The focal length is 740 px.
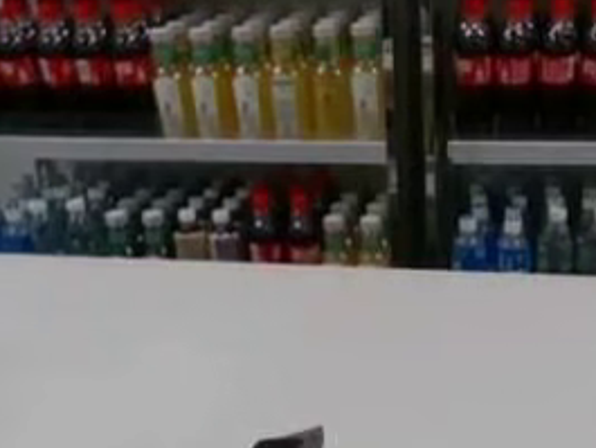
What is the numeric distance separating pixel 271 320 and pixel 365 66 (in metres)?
0.846

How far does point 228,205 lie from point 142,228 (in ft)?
0.565

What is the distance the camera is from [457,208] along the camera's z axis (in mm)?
1365

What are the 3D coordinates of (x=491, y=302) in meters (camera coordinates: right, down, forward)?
(0.144, 0.059, 0.535)

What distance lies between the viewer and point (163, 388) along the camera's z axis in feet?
1.582

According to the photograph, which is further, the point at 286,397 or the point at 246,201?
the point at 246,201

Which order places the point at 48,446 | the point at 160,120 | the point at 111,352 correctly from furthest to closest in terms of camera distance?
the point at 160,120
the point at 111,352
the point at 48,446

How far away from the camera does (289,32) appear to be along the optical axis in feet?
4.427

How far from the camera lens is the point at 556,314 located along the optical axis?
50.8cm

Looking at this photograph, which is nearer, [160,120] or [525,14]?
[525,14]

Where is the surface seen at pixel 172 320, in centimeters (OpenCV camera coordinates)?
(-8.9, 7.2, 56.8)

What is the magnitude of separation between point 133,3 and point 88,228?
17.11 inches

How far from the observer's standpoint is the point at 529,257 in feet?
4.274

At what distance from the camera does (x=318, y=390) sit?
1.502ft

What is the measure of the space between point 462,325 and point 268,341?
0.136 meters

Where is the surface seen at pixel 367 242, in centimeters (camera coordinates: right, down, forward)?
(13.4, 3.4, 138.9)

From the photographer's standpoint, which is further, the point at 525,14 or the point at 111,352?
the point at 525,14

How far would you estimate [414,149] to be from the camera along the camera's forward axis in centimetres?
122.4

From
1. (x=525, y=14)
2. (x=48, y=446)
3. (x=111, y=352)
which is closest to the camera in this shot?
(x=48, y=446)

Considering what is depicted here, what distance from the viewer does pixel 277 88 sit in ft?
4.464

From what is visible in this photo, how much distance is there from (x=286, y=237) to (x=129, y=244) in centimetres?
32.1

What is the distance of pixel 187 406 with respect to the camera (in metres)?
0.462

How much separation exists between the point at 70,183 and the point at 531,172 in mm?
966
